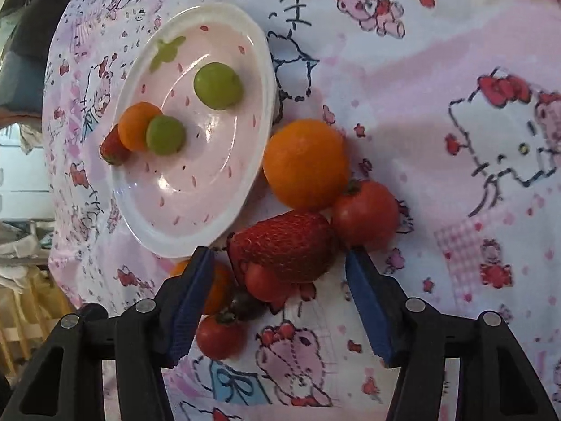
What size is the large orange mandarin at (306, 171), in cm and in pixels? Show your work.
Actual size ≈ 4.2 cm
Endpoints: (295, 121), (316, 210)
Size in pixels = √((316 - 295)² + (210 - 121)²) = 91 px
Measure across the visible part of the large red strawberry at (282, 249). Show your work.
Actual size ≈ 3.0 cm
Endpoints: (282, 214), (282, 281)
Size in pixels = 281 - 214 = 67 px
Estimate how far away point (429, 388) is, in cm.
4.3
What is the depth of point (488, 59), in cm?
8.8
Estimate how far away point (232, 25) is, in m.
0.170
